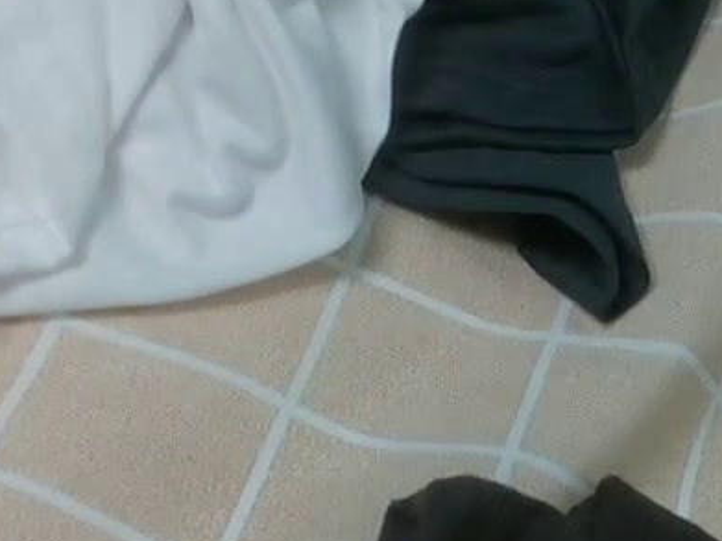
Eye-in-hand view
1. How far does the camera sit from the surface at (174, 355)? No need to be exact.
The distance between the lens and the surface at (174, 355) is 34 cm.
2. How far does the camera sit from the surface at (414, 263)? No need to be exact.
The distance between the lens and the surface at (414, 263) is 37 cm.
3. How far does the camera sit from the surface at (488, 120)? No need to be exact.
The distance between the lens and the surface at (488, 120) is 39 cm.
4. How far does the camera sit from the surface at (706, 372)? No need to be exact.
The distance between the lens and the surface at (706, 372) is 36 cm.
5. How far does the camera sit from the surface at (333, 65)? No need to be exact.
The distance between the lens and the surface at (333, 65) is 37 cm.
6. How far does the camera sit from the surface at (272, 469)? No need to be exact.
The distance between the lens and the surface at (272, 469) is 33 cm.
